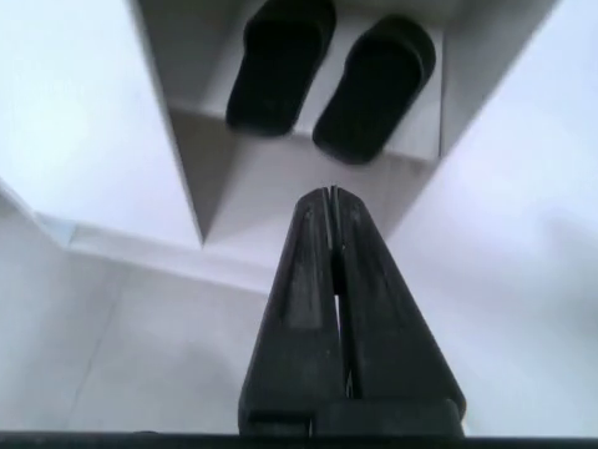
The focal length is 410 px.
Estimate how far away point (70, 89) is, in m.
0.405
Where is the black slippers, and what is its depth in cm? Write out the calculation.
Pixel: (277, 62)
Edge pixels: (243, 56), (316, 73)
Span in pixels = √((316 − 243)² + (73 − 56)²) = 75 px
Actual span ≈ 9.3 cm
Depth = focal length × actual span / span in pixels = 410 × 9.3 / 75 = 50.8 cm
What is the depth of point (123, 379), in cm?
74.4
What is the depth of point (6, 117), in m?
0.467
